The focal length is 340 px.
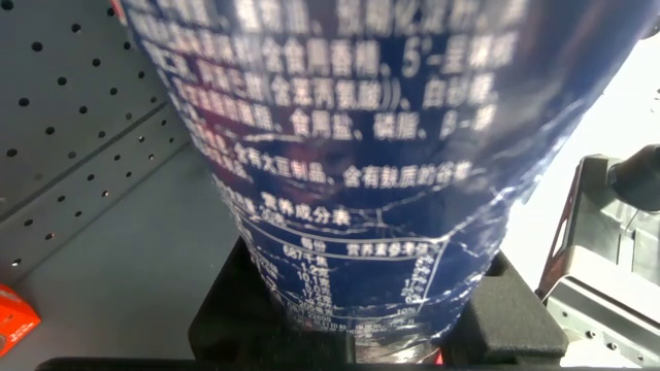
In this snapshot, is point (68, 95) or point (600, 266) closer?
point (68, 95)

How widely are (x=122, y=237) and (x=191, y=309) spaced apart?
8.7cm

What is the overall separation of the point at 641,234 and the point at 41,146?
0.673 m

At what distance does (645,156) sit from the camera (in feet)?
1.486

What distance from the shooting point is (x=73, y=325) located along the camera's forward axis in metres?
0.239

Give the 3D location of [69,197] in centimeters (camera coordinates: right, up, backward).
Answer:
(-19.5, -0.5, -25.3)

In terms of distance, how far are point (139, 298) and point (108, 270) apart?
0.036 meters

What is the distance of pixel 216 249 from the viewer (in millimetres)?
281

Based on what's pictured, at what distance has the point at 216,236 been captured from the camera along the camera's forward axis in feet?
0.943

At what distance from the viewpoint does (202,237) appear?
0.286 meters

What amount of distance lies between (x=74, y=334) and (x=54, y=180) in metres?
0.108

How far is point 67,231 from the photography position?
0.265m

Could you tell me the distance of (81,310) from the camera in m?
0.245

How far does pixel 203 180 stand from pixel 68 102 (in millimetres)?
120

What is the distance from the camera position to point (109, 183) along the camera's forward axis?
277 mm

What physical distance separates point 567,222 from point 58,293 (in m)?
0.592

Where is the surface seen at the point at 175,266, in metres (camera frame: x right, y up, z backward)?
(-0.123, -0.060, -0.270)

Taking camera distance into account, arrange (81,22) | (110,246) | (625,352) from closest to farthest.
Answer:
(81,22) < (110,246) < (625,352)

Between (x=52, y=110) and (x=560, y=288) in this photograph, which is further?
(x=560, y=288)

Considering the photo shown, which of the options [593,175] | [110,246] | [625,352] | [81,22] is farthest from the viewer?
[593,175]

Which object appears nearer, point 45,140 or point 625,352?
point 45,140

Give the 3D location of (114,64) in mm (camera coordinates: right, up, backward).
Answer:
(-149, 87, -234)

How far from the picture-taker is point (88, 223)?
0.911ft
